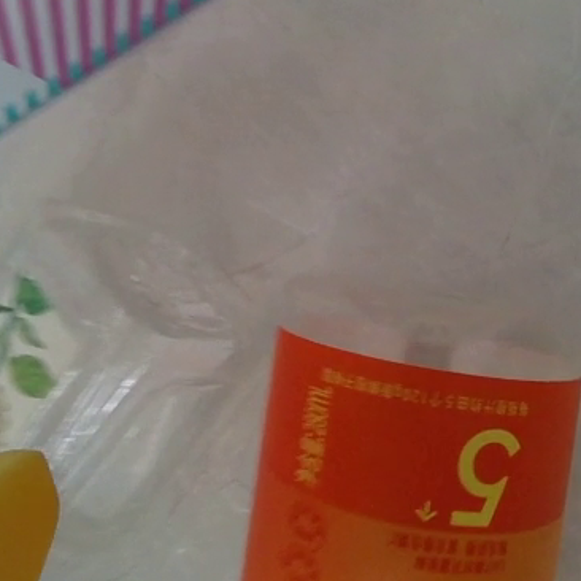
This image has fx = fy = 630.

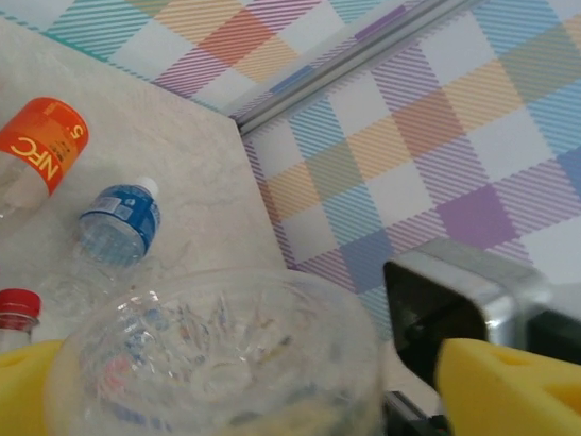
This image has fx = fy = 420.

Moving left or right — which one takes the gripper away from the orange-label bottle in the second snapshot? right
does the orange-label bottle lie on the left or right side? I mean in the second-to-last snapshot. right
